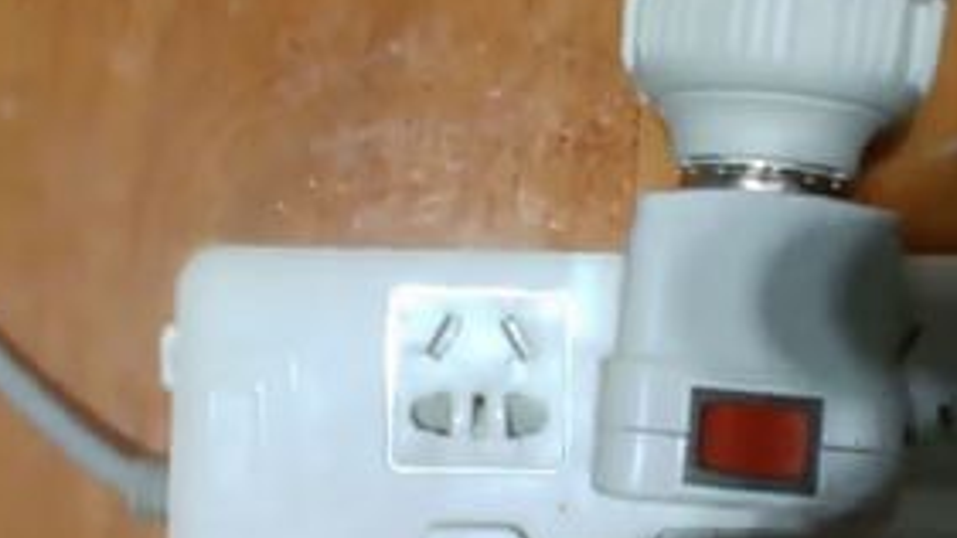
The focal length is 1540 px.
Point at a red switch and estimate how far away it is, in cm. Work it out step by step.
Pixel: (754, 437)
Edge pixels: (700, 436), (815, 444)
Size in pixels = √((815 − 700)² + (444 − 436)²) = 115 px
Actual size ≈ 1.6 cm
Depth = focal length × actual size / size in pixels = 1540 × 1.6 / 115 = 21.4 cm
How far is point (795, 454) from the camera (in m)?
0.214
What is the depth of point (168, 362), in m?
0.310
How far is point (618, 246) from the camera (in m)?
0.312
